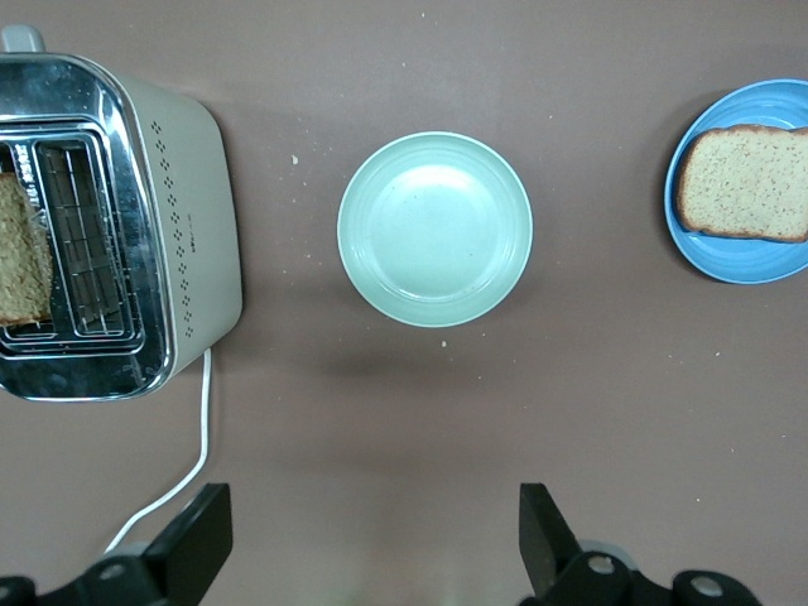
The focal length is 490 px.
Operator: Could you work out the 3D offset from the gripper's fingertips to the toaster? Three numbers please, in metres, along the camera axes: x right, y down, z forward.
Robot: (-0.188, -0.164, 0.165)
